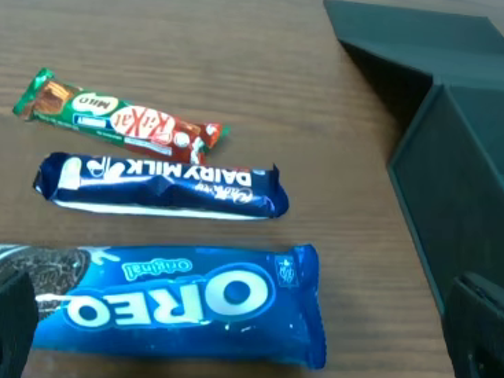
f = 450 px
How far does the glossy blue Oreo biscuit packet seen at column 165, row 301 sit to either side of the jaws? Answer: Left by 0.029 metres
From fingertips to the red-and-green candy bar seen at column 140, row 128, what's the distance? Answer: 0.201 metres
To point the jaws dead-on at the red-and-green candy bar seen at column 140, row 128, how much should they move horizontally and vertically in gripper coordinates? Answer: Left by 0.061 metres / down by 0.048 metres
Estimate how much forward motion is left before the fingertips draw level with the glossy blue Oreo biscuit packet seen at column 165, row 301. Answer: 0.064 metres
